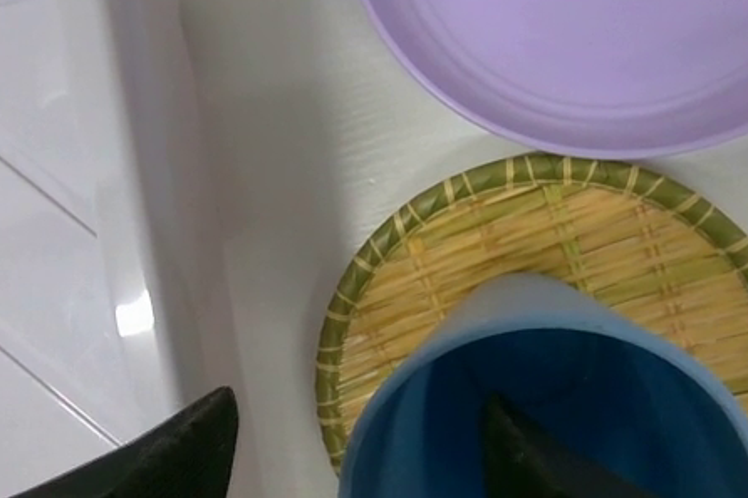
(1) Would the gripper's fingertips need to travel 81 millimeters or less in a straight line to reach the blue cup at [611, 389]? Answer yes or no.
Solution: no
(2) Say right or left: where is the purple plate at [611, 39] relative to the gripper jaws in the photo?
Solution: right
(3) Sideways direction to move the gripper away from the round yellow woven plate at [614, 230]?
Solution: left
(4) If the round yellow woven plate at [614, 230] were slid to the blue cup at [611, 389], which way would it move in the image, down or up?
Solution: down
(5) would the gripper's fingertips end up short of the purple plate at [611, 39] after going 200 millimeters forward? Answer yes or no.
Solution: no
